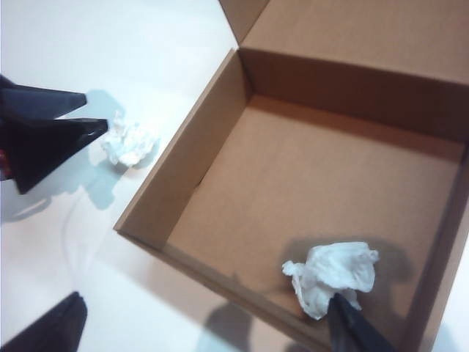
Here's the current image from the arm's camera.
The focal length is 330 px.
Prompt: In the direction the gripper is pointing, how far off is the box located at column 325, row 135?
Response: 20.5 centimetres

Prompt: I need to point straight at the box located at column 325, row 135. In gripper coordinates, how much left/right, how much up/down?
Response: right: 8.0 centimetres; down: 4.1 centimetres

